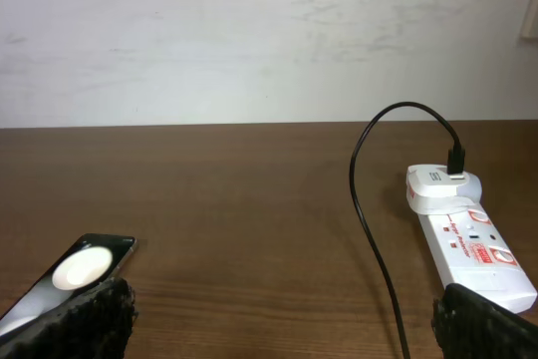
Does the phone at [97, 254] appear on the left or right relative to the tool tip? Left.
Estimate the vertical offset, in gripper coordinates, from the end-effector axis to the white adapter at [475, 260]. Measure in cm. Down by 11.4 centimeters.
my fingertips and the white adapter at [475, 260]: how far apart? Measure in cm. 25.7 centimeters.
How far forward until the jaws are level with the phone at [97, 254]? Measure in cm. 20.9 centimeters.
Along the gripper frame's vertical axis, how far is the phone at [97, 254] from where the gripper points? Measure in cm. Down by 14.8 centimeters.
